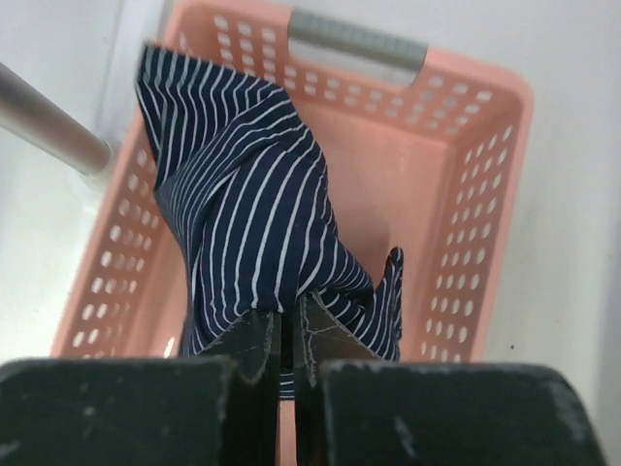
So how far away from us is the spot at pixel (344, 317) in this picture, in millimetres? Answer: 160
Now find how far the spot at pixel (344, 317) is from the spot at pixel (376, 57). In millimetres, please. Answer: 158
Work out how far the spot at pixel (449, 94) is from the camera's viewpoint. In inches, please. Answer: 10.1
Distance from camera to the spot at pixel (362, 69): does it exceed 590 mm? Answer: No.
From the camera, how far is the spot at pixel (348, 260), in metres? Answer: 0.154
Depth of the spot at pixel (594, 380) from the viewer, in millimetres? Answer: 301
